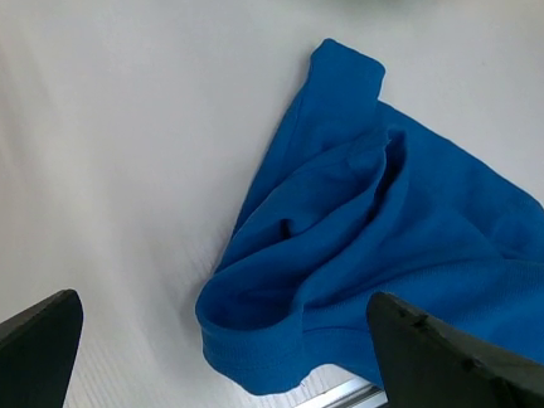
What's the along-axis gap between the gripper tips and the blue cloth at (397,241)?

0.129 metres

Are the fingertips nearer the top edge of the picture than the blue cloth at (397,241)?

no

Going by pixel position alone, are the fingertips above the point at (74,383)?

yes

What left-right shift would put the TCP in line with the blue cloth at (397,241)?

right: 0.108 metres

